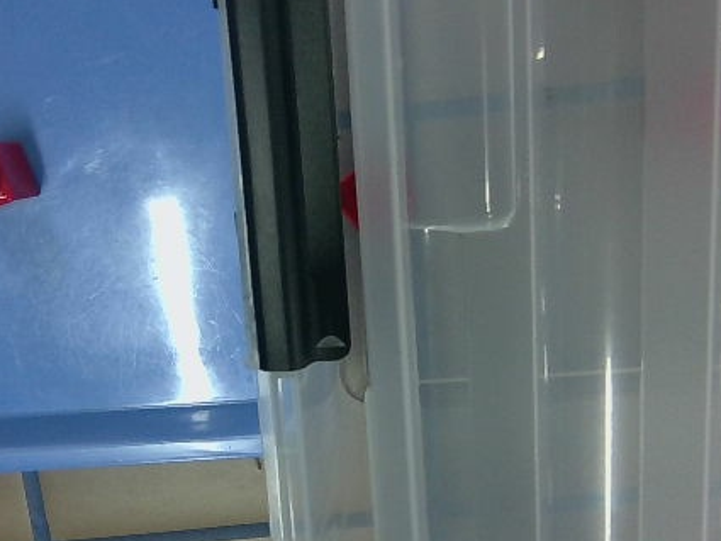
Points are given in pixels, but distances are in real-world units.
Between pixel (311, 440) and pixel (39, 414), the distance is 0.237 metres.
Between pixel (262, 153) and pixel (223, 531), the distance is 0.290 metres.
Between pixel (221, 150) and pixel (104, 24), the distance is 0.088 metres.
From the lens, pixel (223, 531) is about 0.465 metres away.
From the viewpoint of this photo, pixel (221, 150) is 0.427 metres away.
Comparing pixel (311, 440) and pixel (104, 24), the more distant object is pixel (104, 24).
